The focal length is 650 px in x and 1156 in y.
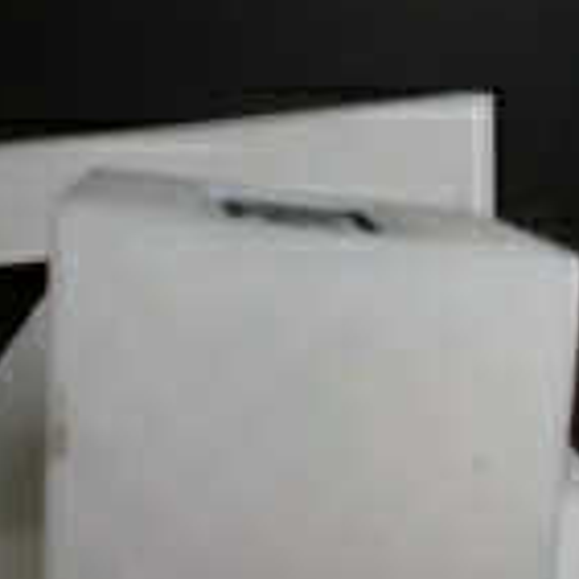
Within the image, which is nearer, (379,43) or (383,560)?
(383,560)

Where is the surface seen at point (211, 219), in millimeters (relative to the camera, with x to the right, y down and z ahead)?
(-8, -4, 68)

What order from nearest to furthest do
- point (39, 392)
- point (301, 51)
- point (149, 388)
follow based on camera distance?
point (149, 388) → point (39, 392) → point (301, 51)

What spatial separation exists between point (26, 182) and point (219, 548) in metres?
0.152

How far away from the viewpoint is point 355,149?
0.214 metres

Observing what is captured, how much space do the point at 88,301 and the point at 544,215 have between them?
0.217 metres

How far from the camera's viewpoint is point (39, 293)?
0.229m

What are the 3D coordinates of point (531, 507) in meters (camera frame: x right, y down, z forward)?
(0.026, 0.013, 0.073)

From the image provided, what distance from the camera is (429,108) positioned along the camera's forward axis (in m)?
0.217

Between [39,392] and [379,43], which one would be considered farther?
[379,43]

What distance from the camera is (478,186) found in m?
0.220

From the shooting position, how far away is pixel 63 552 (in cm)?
6.8

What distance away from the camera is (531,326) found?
0.231ft

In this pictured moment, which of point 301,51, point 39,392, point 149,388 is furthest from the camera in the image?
point 301,51

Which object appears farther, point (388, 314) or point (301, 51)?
point (301, 51)

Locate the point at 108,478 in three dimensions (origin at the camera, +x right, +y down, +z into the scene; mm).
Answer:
(-19, 11, 68)

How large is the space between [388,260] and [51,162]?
15.6cm

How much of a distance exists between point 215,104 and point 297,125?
0.035m

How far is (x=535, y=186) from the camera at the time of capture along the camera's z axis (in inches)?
9.74

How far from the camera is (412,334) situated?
0.069m

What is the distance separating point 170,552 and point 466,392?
0.033 m

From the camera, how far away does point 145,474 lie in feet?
0.224
